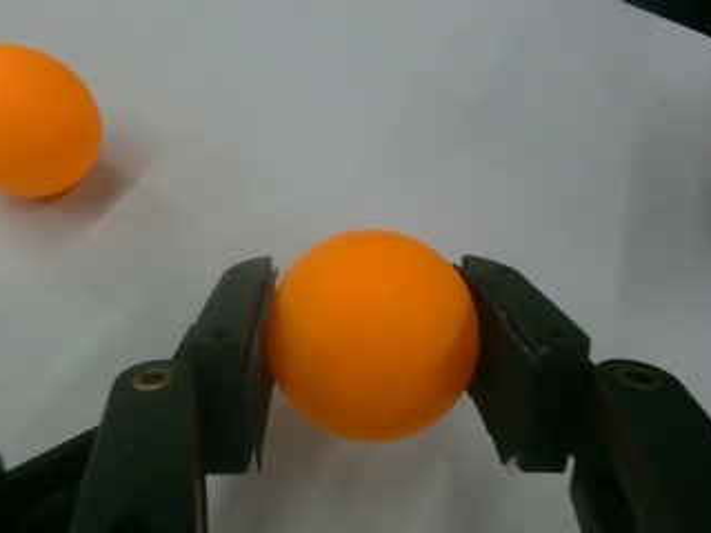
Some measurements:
(1) Looking at this photo, is pixel (489, 78) farther from the camera than pixel (225, 238)? Reply YES or NO.
Solution: YES
(2) What's the camera depth reading for pixel (203, 32)? Answer in a sentence.
Solution: Pixel (203, 32) lies at roughly 19.7 cm from the camera.
(3) closest to cam between pixel (63, 429) and pixel (612, 249)? Answer in a sentence.
Solution: Comparing pixel (63, 429) and pixel (612, 249), the smaller distance from the camera belongs to pixel (63, 429).
(4) Quick one: depth of pixel (43, 400)? Answer in a sentence.
Solution: The estimated depth of pixel (43, 400) from the camera is 10.9 cm.
(5) the camera and pixel (134, 105) more than 36 cm apart? Reply YES or NO.
Solution: NO
